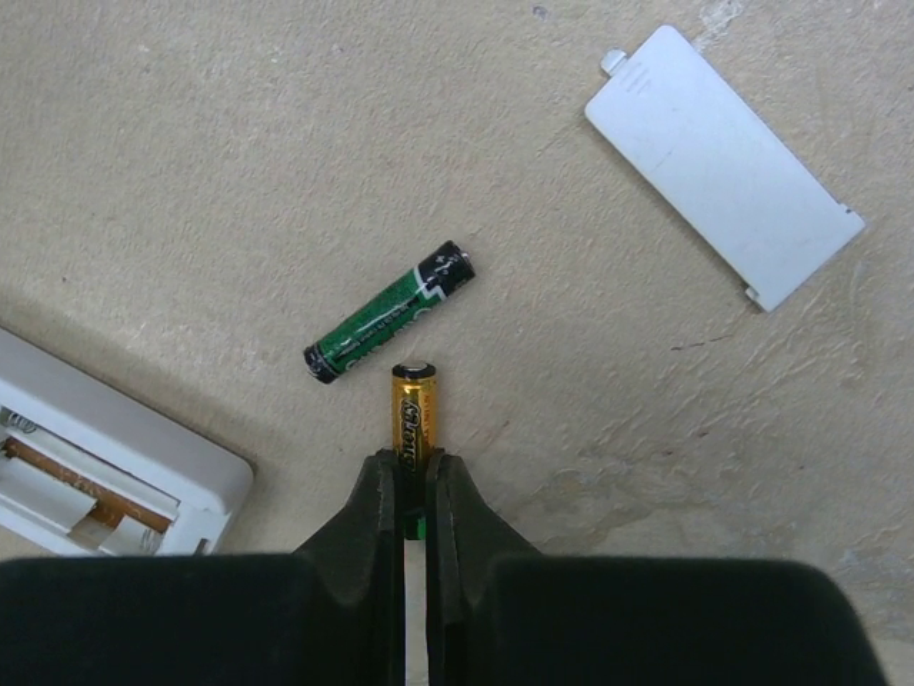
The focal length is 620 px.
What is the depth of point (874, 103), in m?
0.128
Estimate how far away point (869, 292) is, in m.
0.137
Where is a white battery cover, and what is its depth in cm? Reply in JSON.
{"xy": [724, 163], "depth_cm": 12.9}
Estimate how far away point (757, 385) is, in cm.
14.4
